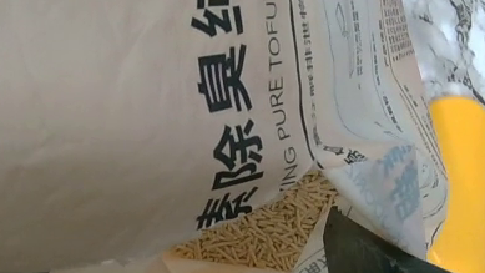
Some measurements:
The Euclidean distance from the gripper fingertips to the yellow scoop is 190 mm.
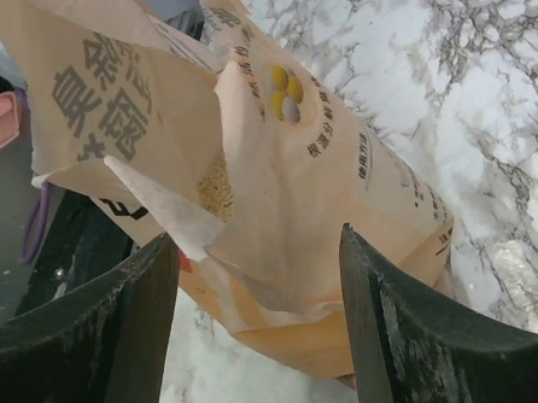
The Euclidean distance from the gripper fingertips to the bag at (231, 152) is 36 mm.
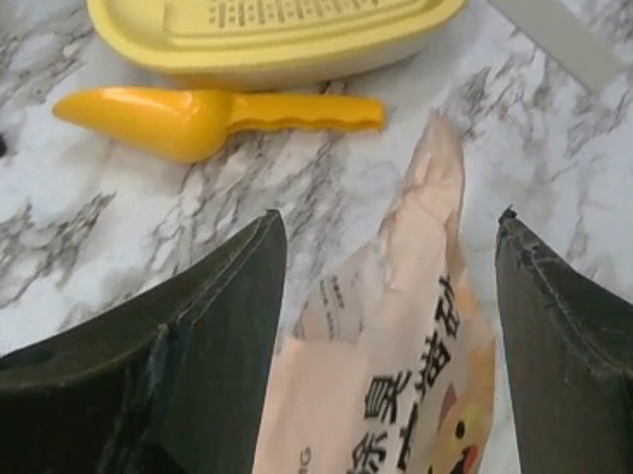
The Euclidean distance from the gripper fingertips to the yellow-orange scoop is 349 mm.
